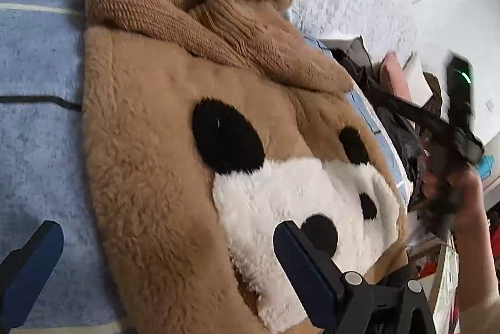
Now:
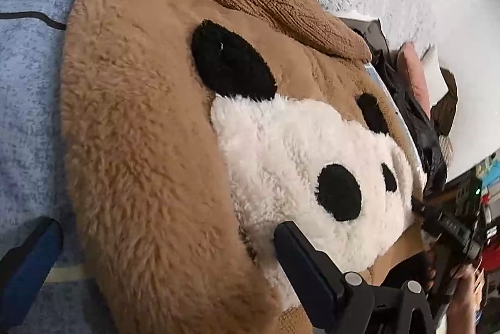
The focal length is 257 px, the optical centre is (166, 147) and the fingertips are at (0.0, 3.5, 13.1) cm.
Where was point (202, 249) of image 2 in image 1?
[213, 305]
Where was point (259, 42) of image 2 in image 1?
[248, 101]
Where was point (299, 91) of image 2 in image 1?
[284, 149]
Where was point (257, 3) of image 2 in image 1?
[246, 55]
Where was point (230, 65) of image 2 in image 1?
[225, 141]
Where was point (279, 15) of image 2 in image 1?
[265, 65]
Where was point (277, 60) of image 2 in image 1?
[264, 121]
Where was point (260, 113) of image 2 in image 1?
[251, 184]
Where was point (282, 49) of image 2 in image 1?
[268, 104]
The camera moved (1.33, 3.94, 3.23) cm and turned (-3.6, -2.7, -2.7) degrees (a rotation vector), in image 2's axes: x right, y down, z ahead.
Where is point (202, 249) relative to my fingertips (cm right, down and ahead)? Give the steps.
Same point in image 1: (213, 305)
Lens distortion: too large to triangulate
Estimated depth ~ 8.4 cm
Right of the camera ~ 1.2 cm
Down from the camera ~ 3.5 cm
From the fingertips = (right, down, depth) - fingertips = (1.2, 3.5, 8.4) - (0.0, 3.5, 13.1) = (1.2, 0.0, -4.7) cm
Would the fingertips close on that exact spot? maybe
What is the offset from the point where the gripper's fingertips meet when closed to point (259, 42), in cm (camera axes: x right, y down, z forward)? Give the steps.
Same point in image 1: (248, 101)
Lens distortion: too large to triangulate
Estimated depth ~ 20.9 cm
Right of the camera ~ 8.4 cm
Down from the camera ~ -9.6 cm
From the fingertips = (right, down, depth) - fingertips = (8.4, -9.6, 20.9) - (0.0, 3.5, 13.1) = (8.4, -13.1, 7.8) cm
Would the fingertips close on that exact spot? no
